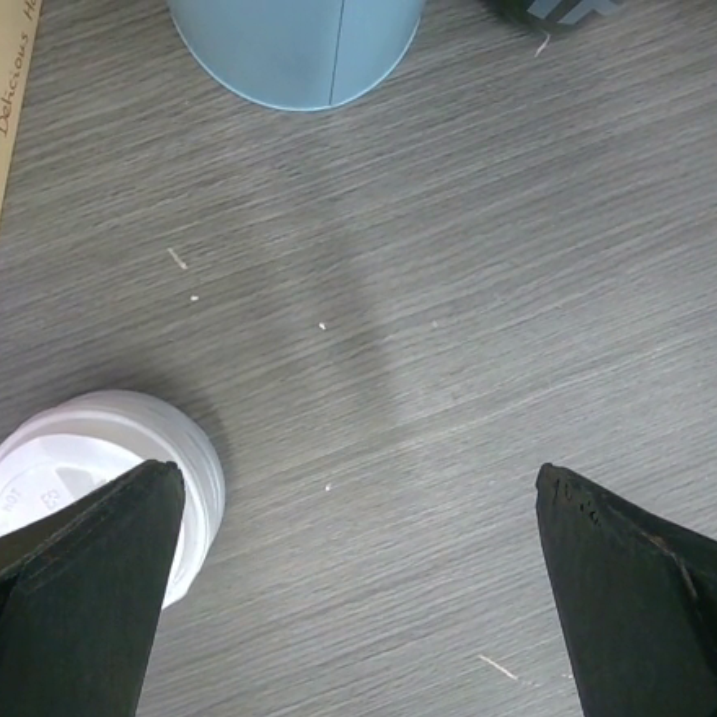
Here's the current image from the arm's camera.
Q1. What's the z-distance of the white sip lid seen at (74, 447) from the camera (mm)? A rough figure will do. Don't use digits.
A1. two hundred thirty-three millimetres

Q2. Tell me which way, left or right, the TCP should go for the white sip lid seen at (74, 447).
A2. left

